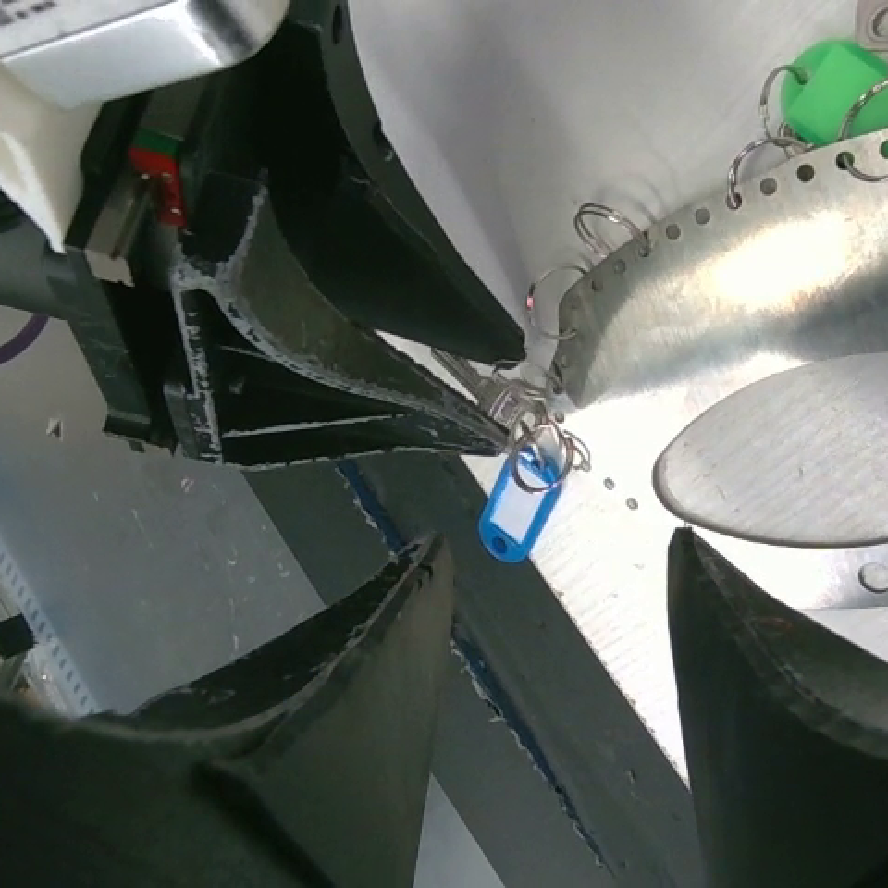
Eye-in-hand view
Query: Fill the blank with right or left so the sentence is correct for the camera view: 'The gripper is not to the ___ of the green tag at pixel (844, 69).'
Result: right
Query: Scanning the image column by column from right to left, which do you reach first, the green tag at pixel (844, 69) or the blue tag at pixel (517, 509)?
Result: the green tag
Query: A scan reads the image's pixels row by row starting from the bottom. Which does it reach first, the green tag at pixel (844, 69) or the blue tag at pixel (517, 509)?
Result: the blue tag
